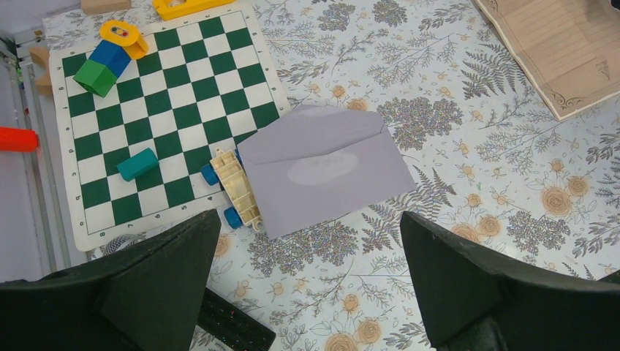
- How far away does the surface at [494, 314] sit from the point where this was shot? Round it.
- 3 inches.
- Find the depth of the surface at [341, 216]. Round it.
- 17 inches.
- distance from camera to the surface at [488, 162]? Round it.
- 18 inches.
- In terms of distance to the camera, which is greater: the surface at [116, 47] or the surface at [583, 273]?
- The surface at [116, 47].
- Give the 3D distance separating the surface at [494, 314] and the surface at [318, 69]. Round it.
- 18 inches.
- Report the depth value at the surface at [186, 153]. Round it.
- 18 inches.
